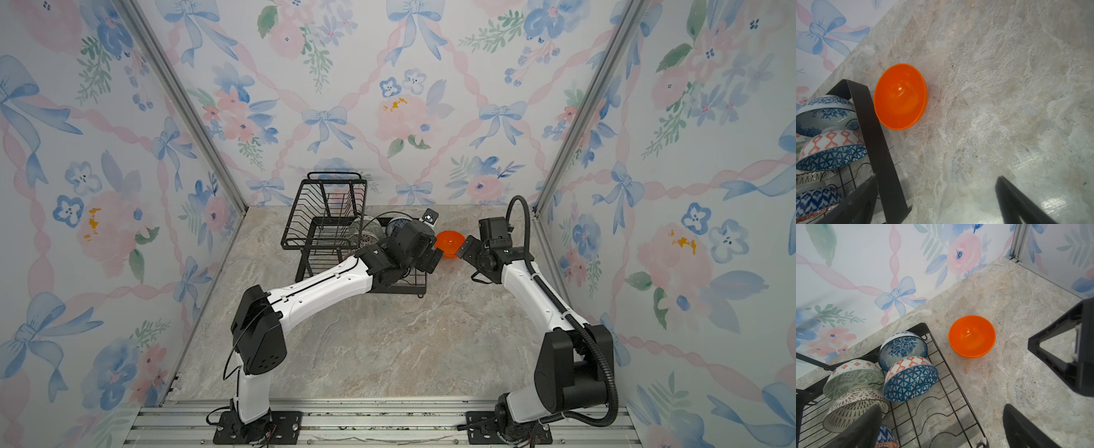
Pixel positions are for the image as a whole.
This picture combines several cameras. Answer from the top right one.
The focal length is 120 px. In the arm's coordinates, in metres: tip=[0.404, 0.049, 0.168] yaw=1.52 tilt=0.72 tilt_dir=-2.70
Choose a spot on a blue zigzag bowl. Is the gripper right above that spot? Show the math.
Blue zigzag bowl: at (806, 203)
Going straight down, the gripper lands at: (965, 153)
Gap right in the image ≈ -0.289 m
Gap up in the image ≈ -0.090 m
Image right, in the arm's axes = (cos(yaw), sin(yaw)) = (cos(1.52), sin(1.52)) = (0.051, 0.999)
Image up, in the arm's axes = (-sin(yaw), cos(yaw)) = (-0.999, 0.051)
Move = gap right * image right + gap up * image up = -0.289 * (0.051, 0.999) + (-0.090) * (-0.999, 0.051) = (0.075, -0.293) m
Target = tip + move = (0.404, 0.049) + (0.075, -0.293) = (0.479, -0.244) m
Length of the move = sqrt(0.075^2 + (-0.293)^2) = 0.302 m
Lined up (within 0.02 m)? 0.302 >= 0.02, so no
